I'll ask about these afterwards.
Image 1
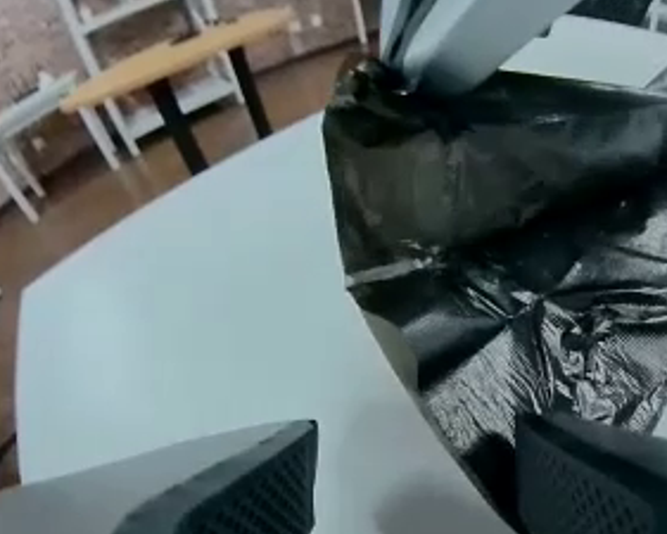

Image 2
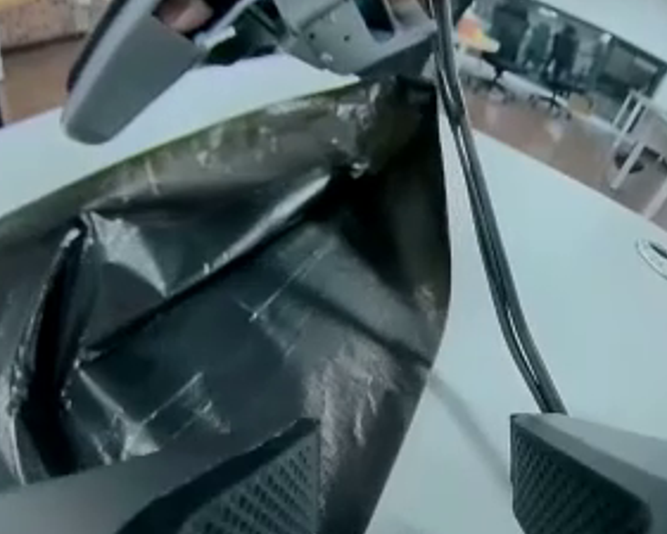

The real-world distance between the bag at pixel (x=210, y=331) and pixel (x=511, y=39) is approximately 5528mm.
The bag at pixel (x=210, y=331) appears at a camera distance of 156mm.
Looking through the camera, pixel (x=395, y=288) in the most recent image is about 189mm away.
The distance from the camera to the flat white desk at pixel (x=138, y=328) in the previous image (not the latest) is 192mm.
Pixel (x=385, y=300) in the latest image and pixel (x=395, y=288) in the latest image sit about 10mm from each other.
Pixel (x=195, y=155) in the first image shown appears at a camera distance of 1394mm.
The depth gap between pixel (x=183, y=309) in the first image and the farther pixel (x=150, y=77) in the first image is 797mm.
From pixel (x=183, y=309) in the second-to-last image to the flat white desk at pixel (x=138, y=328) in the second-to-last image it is 28mm.
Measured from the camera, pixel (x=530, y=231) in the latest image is 248mm away.
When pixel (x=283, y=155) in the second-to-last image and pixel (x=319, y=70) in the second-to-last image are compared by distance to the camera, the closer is pixel (x=283, y=155) in the second-to-last image.
